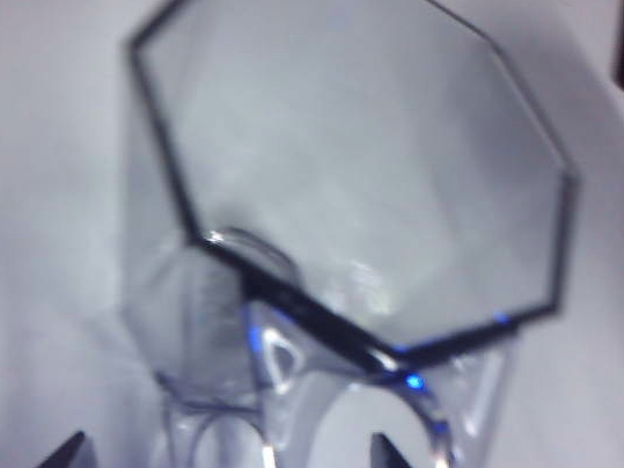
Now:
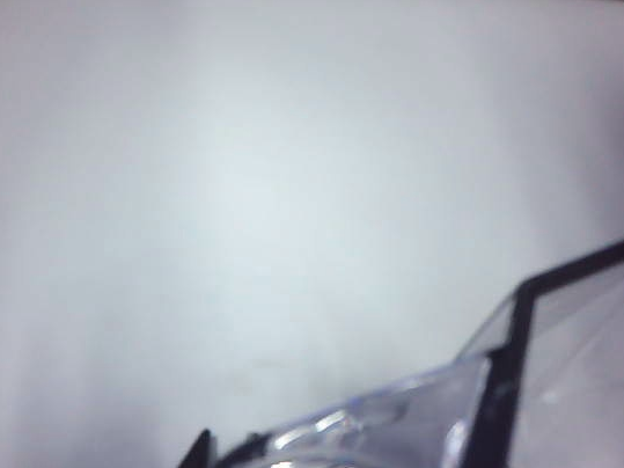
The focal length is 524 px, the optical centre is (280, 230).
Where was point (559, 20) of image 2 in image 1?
out of view
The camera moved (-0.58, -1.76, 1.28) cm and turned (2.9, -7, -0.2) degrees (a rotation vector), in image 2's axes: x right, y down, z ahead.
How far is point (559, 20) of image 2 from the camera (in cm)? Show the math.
In image 1: out of view, so can't triangulate
Depth by eye ≈ 30.0 cm
